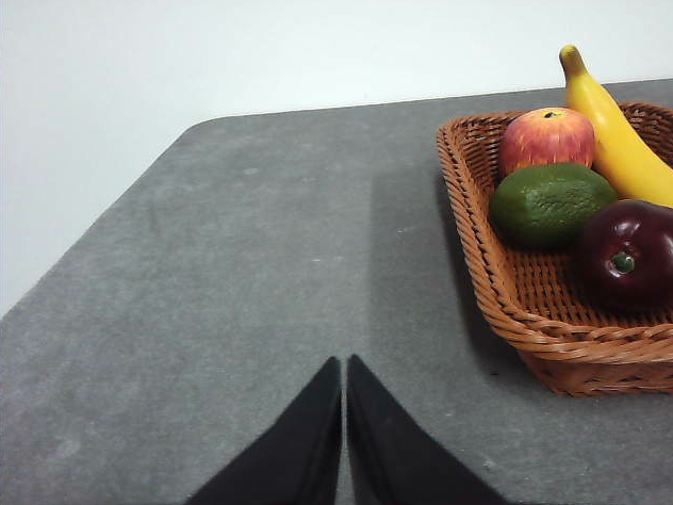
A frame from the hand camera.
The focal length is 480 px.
As for the surface at <373, 348> and the plum near <626, 255>, the farther away is the surface at <373, 348>.
The distance from the camera to the surface at <341, 318> is 31.6 centimetres.
The distance from the surface at <39, 358> to the green fruit near <550, 204> is 34.1 centimetres.
